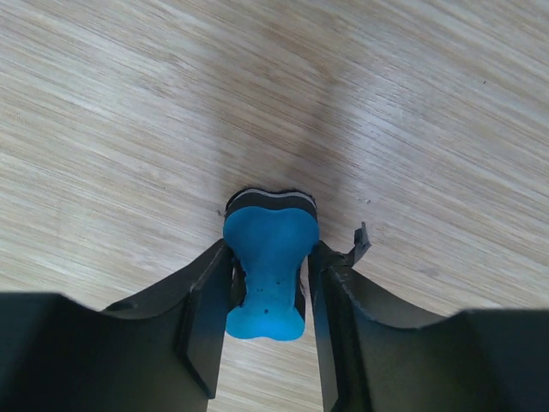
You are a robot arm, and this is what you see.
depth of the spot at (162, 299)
3.1 inches
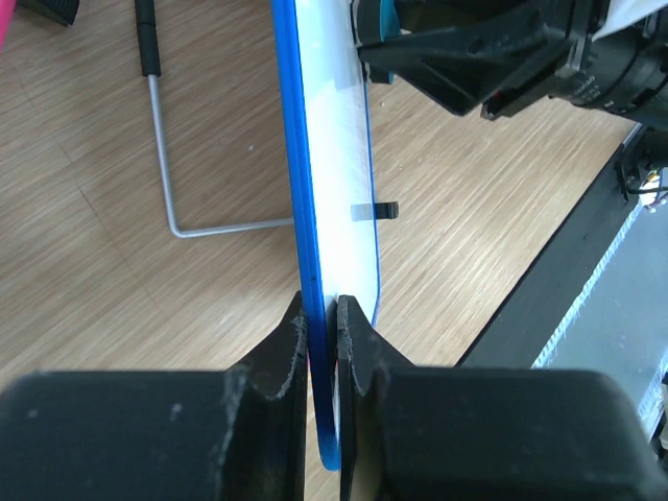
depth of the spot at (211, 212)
10.5 inches
